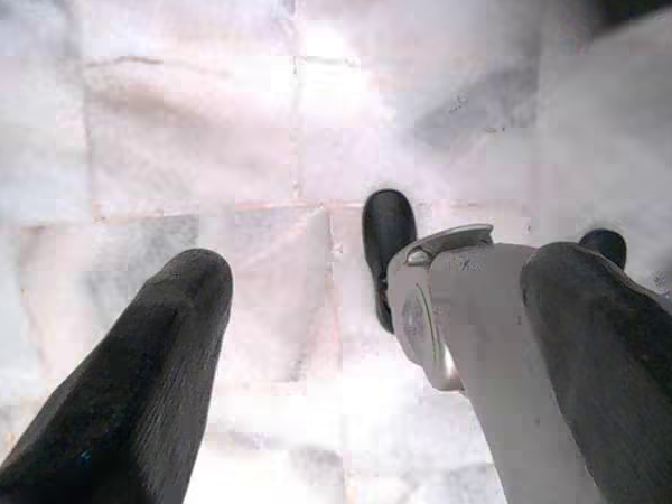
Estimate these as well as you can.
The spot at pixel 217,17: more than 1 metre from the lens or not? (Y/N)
N
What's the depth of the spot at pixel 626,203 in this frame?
roughly 0.585 metres
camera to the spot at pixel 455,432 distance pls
roughly 0.626 metres
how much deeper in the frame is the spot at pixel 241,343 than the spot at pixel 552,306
roughly 0.529 metres
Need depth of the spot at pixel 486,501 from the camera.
roughly 0.654 metres
